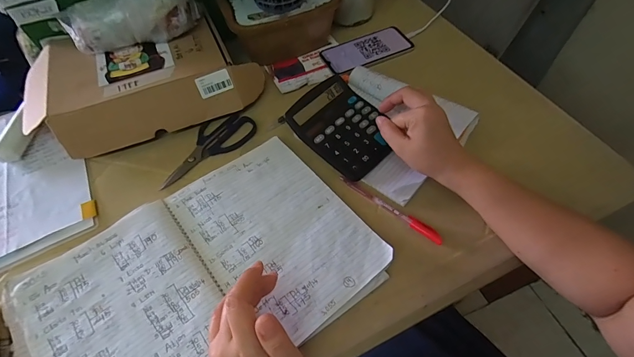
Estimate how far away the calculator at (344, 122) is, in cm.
47.6
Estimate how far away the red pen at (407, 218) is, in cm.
42.8
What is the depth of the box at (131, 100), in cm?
53.9
